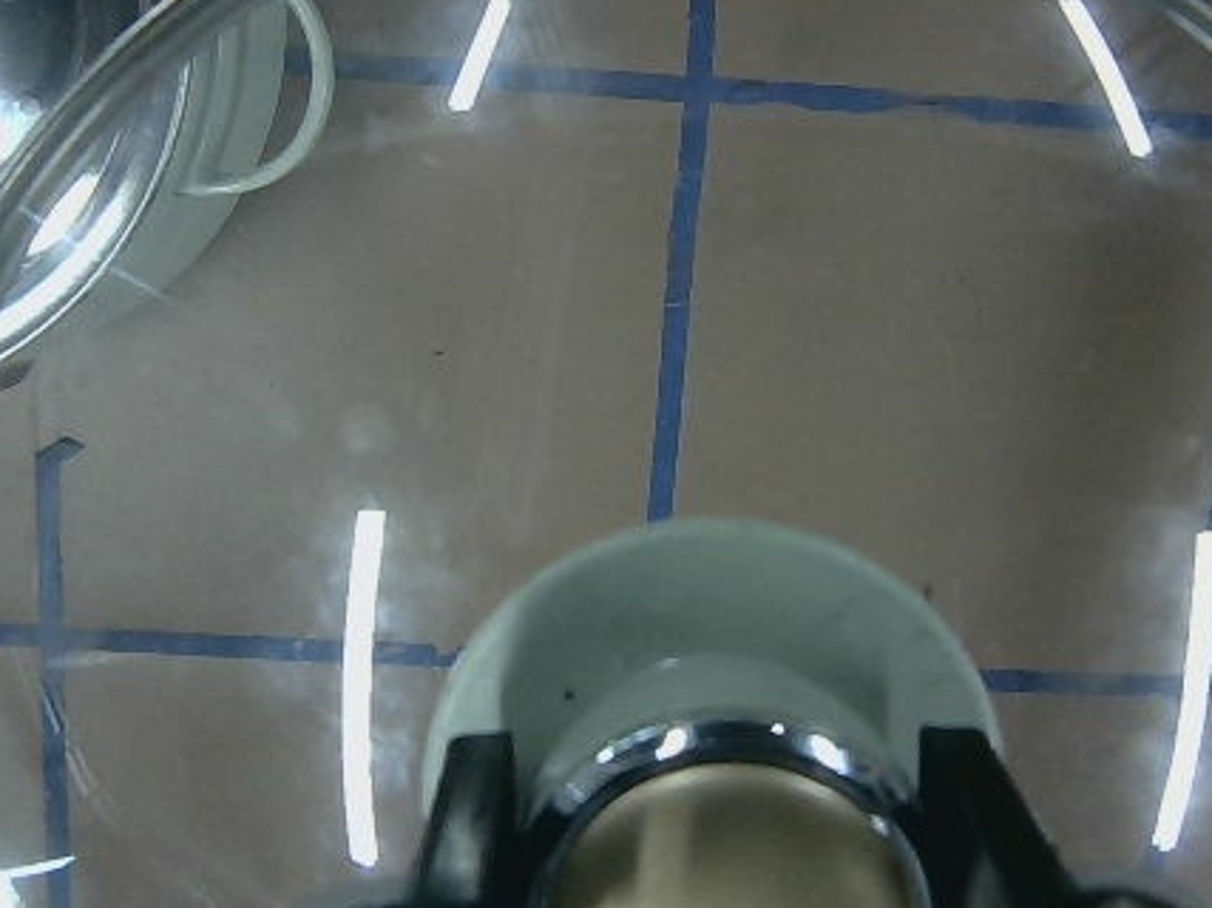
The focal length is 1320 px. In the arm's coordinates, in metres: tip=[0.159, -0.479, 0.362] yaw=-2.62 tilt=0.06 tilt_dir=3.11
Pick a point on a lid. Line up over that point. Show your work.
Lid: at (796, 174)
Going straight down, the gripper lands at: (713, 804)
Error right in the image ≈ 0.078 m
Error up in the image ≈ 0.066 m
Image right, in the arm's axes = (cos(yaw), sin(yaw)) = (cos(-2.62), sin(-2.62)) = (-0.867, -0.498)
Image up, in the arm's axes = (-sin(yaw), cos(yaw)) = (0.498, -0.867)
Move = error right × image right + error up × image up = 0.078 × (-0.867, -0.498) + 0.066 × (0.498, -0.867) = (-0.035, -0.096) m
Goal = tip + move = (0.159, -0.479) + (-0.035, -0.096) = (0.124, -0.575) m
Distance to move = √((-0.035)² + (-0.096)²) = 0.102 m
Lined up before moving (within 0.02 m)? 0.102 ≥ 0.02, so no
